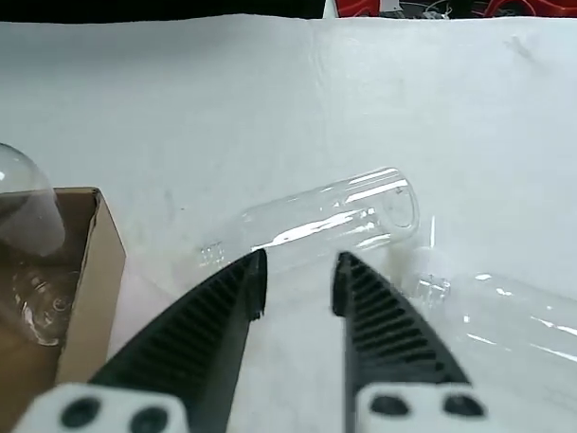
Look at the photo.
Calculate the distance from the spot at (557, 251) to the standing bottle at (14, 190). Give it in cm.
25.9 centimetres
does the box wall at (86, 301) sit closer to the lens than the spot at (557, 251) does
yes
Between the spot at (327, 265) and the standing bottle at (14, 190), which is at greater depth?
the spot at (327, 265)
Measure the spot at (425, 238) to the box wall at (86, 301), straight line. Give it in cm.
17.4 centimetres
